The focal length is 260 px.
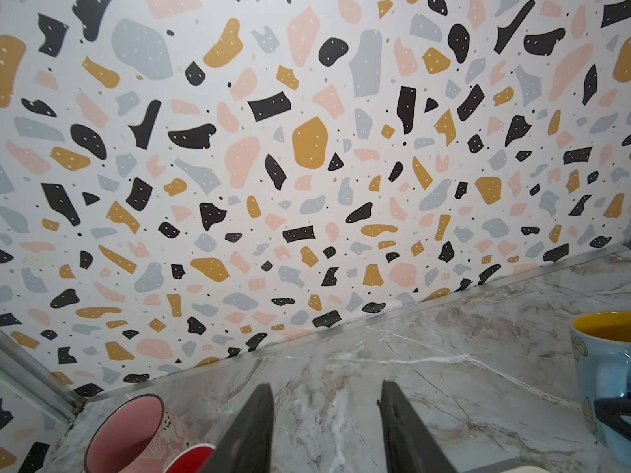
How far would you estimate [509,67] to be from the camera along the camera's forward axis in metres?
0.379

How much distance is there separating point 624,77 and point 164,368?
0.934 metres

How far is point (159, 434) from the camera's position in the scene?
31.0 centimetres

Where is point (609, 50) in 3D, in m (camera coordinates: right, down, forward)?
(0.439, -0.260, 0.381)

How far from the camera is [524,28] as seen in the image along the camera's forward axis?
1.184 ft

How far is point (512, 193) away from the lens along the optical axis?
1.525 feet

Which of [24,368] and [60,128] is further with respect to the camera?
[24,368]

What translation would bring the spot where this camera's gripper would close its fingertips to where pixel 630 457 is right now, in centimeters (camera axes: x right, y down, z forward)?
(26.0, 11.9, 10.8)

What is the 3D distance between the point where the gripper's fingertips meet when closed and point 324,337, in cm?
43.6

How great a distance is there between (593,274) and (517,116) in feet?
1.073

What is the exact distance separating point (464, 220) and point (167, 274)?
53.2 centimetres

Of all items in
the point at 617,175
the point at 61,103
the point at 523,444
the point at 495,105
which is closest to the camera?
the point at 523,444

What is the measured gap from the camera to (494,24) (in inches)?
14.00

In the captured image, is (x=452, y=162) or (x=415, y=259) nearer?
(x=452, y=162)

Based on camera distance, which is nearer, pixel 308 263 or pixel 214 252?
pixel 214 252

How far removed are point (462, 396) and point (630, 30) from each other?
55.5 centimetres

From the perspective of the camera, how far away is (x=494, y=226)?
1.608 feet

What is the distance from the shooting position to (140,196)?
1.302ft

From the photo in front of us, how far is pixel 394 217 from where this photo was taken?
46.2 centimetres

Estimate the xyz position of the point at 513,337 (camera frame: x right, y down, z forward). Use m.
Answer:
(0.326, 0.156, 0.413)

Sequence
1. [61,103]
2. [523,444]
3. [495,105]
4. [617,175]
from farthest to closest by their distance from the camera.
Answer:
1. [617,175]
2. [495,105]
3. [61,103]
4. [523,444]

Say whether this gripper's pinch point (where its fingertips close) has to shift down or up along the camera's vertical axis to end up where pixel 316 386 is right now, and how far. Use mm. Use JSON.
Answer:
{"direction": "down", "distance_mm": 178}

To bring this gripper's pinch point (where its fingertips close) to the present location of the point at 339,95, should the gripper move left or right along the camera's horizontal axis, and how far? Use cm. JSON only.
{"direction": "right", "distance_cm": 2.9}

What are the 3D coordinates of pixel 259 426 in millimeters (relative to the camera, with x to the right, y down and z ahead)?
(-16, 51, 76)

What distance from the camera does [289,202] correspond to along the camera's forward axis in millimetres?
429

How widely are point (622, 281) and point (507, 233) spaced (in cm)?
20.4

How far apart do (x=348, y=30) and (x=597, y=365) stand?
429 millimetres
